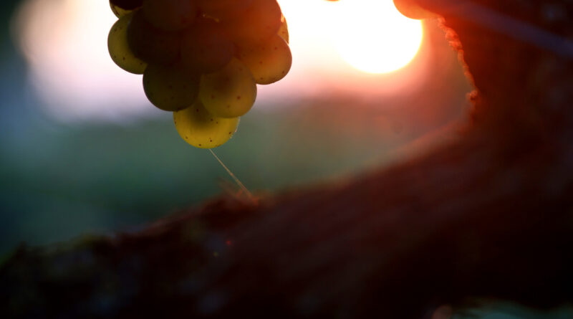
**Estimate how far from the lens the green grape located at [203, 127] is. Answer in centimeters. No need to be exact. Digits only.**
15

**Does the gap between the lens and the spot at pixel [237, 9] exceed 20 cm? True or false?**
False

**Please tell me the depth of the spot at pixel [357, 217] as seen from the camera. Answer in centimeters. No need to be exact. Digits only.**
22

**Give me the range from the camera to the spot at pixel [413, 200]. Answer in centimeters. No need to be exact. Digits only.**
22

